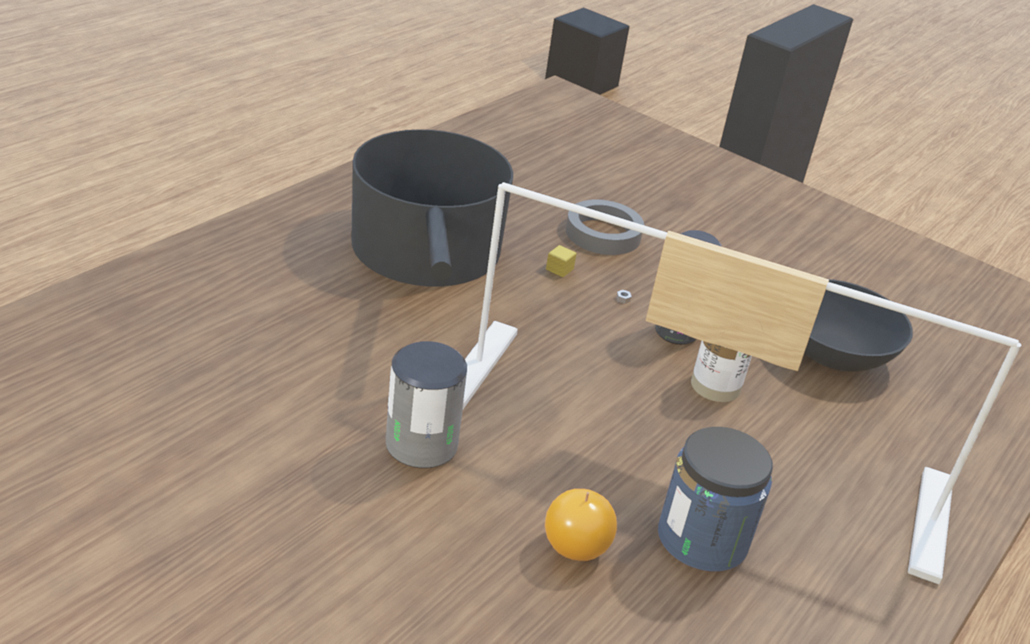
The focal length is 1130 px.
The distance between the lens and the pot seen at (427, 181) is 1.5 m.
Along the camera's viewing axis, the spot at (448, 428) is 1.1 m out.
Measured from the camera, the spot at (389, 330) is 1.3 m away.
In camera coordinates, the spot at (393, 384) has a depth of 1.1 m.
